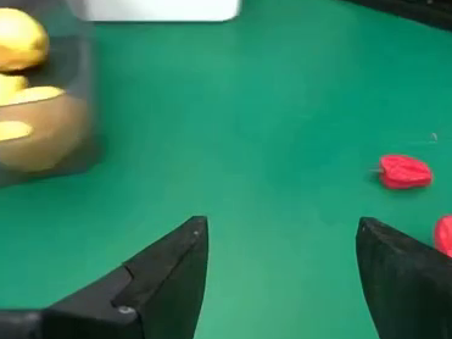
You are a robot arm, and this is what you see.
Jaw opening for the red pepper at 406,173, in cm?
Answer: That'd be about 2.5 centimetres.
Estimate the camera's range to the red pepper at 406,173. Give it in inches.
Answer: 11.8 inches from the camera.
